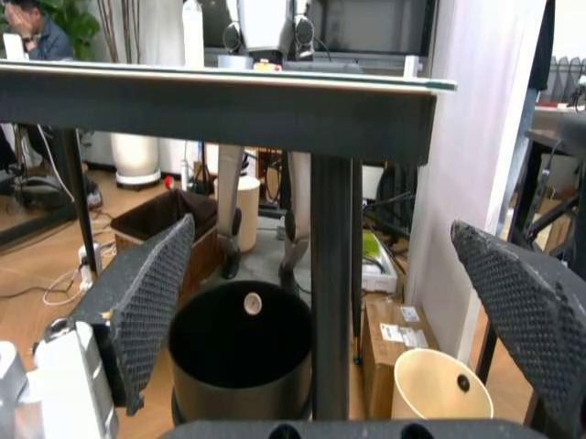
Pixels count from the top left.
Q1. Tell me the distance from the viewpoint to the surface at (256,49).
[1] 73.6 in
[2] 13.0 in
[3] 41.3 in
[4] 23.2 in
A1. [3]

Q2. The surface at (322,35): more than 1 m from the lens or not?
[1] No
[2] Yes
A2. [2]

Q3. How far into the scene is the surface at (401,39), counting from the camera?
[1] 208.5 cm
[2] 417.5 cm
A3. [1]

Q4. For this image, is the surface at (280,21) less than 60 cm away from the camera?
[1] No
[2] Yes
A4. [1]

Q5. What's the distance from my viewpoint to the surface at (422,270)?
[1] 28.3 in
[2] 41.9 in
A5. [2]

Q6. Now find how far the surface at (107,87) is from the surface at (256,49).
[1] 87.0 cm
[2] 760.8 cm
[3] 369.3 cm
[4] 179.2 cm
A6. [1]

